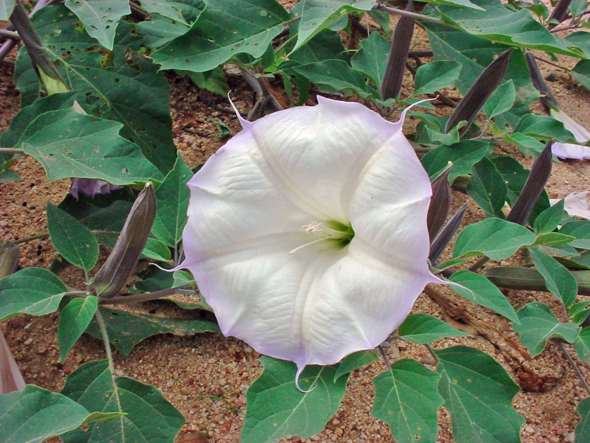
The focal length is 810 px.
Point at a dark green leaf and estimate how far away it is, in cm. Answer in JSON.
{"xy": [144, 328], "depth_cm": 51.1}
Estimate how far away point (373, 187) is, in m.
0.387
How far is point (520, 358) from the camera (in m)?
0.517
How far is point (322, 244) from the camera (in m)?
0.440
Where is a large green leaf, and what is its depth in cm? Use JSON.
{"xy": [105, 81], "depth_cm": 55.9}
